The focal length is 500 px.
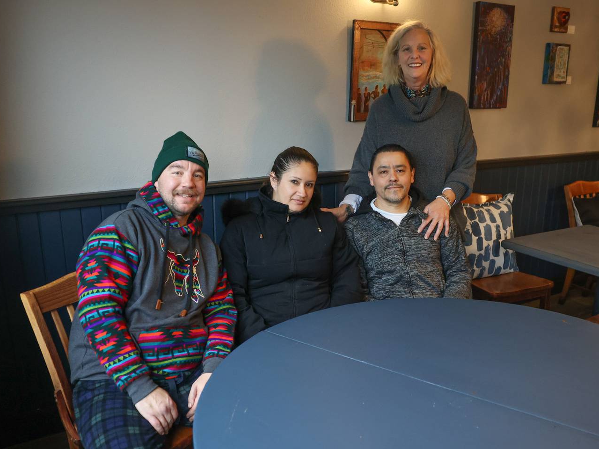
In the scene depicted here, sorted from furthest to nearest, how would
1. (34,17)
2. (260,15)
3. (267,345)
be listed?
(260,15) → (34,17) → (267,345)

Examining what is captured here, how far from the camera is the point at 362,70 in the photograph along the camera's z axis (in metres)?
2.90

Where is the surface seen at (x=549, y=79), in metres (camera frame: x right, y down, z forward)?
(1.86, -1.08, 3.75)

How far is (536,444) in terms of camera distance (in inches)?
39.6

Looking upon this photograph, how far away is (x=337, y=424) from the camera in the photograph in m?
1.06

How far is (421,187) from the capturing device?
238 cm

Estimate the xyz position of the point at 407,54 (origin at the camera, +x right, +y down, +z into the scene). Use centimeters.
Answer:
(49, -77, 228)

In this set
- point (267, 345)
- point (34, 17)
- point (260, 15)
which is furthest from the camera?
point (260, 15)

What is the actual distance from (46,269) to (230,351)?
3.28ft

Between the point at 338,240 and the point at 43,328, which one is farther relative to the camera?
the point at 338,240

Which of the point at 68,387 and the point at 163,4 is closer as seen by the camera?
the point at 68,387

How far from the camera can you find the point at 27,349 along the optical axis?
2.18 m

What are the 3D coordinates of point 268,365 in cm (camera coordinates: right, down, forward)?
(-8, 36, 128)

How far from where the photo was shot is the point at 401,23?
302cm

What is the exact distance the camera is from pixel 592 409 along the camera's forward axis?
1.11 m

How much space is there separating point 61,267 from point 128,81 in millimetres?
879

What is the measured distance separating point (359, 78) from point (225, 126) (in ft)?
2.93

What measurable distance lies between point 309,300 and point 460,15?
231 centimetres

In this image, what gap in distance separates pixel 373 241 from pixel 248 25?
1252 mm

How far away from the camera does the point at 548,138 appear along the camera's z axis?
12.8 feet

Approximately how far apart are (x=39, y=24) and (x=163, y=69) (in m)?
0.52

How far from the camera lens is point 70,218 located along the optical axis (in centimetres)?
217

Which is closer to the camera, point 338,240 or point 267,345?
point 267,345
